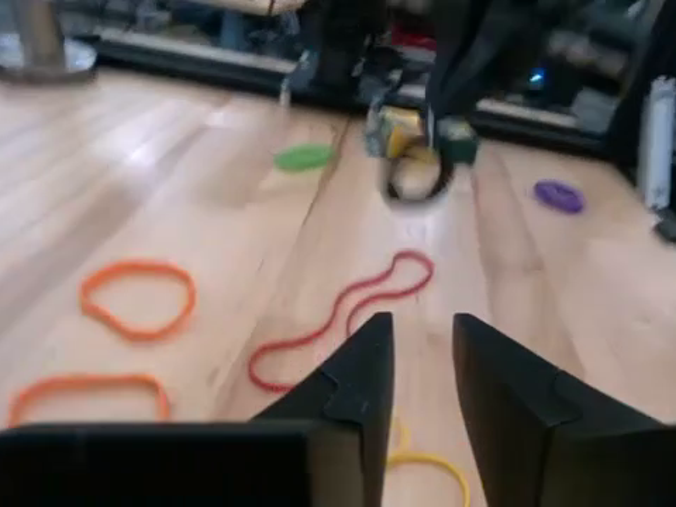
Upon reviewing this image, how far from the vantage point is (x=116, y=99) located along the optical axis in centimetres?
50.4

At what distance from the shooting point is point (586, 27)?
242 mm

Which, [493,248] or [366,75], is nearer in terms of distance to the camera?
[493,248]

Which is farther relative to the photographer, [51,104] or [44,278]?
[51,104]

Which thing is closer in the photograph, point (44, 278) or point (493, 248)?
point (44, 278)

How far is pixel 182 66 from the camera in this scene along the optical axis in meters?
0.58

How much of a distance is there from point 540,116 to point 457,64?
0.39 meters

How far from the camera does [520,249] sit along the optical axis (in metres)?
0.35

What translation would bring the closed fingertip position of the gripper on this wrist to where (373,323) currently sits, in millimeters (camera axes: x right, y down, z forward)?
(-13, -5, -9)

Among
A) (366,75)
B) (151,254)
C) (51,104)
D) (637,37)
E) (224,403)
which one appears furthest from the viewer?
(366,75)

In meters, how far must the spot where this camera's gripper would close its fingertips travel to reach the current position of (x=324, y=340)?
0.14

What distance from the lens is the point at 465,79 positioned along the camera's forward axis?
0.27 metres

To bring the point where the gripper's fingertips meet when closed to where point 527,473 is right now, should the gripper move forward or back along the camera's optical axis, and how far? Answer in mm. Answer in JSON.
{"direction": "back", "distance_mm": 46}

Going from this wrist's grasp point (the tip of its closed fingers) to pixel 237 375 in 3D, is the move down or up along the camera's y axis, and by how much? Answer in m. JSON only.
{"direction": "down", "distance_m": 0.038}

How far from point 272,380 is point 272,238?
0.12 meters

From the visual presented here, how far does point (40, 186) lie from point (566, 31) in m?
0.36

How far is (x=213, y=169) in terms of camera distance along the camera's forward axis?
39.6cm

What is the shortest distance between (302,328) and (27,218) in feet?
0.65

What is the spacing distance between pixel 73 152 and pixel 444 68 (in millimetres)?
304

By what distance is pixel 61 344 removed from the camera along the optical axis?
229mm

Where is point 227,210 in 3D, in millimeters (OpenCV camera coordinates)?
(-80, -31, 345)

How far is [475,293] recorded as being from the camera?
294 millimetres

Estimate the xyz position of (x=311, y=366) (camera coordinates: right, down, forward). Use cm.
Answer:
(-1.3, 5.7, 23.2)

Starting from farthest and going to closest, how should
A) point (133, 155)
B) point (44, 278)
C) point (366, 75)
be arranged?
1. point (366, 75)
2. point (133, 155)
3. point (44, 278)

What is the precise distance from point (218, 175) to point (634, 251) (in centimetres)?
35.8

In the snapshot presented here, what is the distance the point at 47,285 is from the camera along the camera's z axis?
26.1 cm

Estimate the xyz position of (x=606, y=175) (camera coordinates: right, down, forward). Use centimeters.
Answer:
(31.7, -9.3, 50.8)
